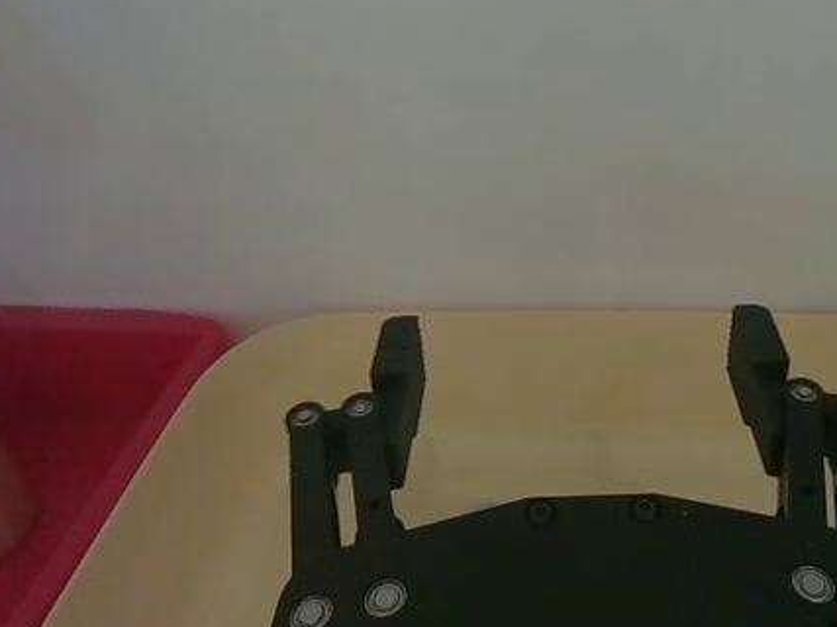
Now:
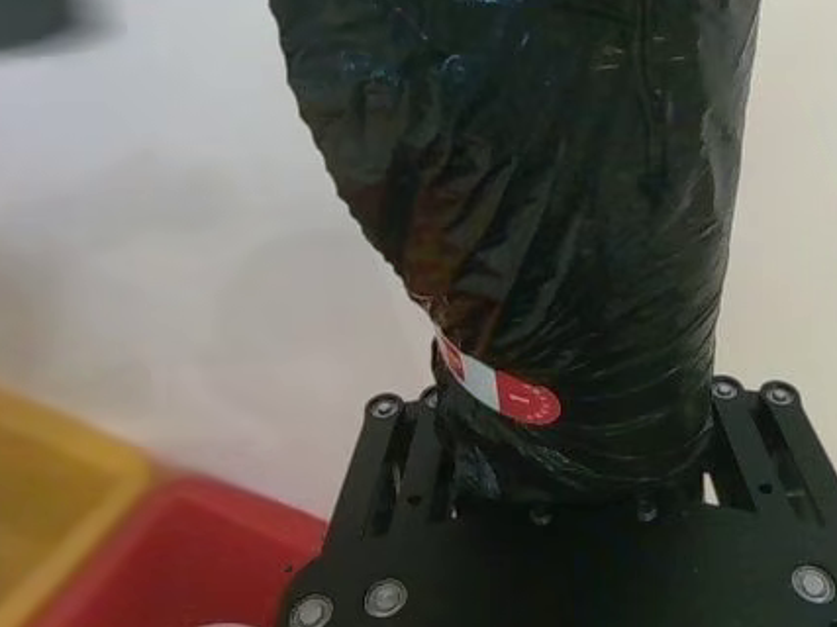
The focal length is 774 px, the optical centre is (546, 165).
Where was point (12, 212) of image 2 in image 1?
out of view
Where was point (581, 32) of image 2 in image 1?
moved
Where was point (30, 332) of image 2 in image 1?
out of view
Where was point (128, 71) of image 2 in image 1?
out of view
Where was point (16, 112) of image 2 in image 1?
out of view
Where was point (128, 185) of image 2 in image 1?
out of view
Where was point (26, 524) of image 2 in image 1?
out of view
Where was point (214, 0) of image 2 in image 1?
out of view
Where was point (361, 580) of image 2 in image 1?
on the gripper
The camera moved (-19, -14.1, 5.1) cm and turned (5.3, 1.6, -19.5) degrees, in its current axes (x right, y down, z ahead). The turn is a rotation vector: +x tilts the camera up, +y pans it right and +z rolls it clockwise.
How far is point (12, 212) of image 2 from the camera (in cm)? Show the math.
In image 1: out of view, so can't triangulate
Depth by eye ≈ 30.7 cm
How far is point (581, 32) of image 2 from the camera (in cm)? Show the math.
In image 1: it moved, so can't triangulate
Depth by eye ≈ 7.5 cm
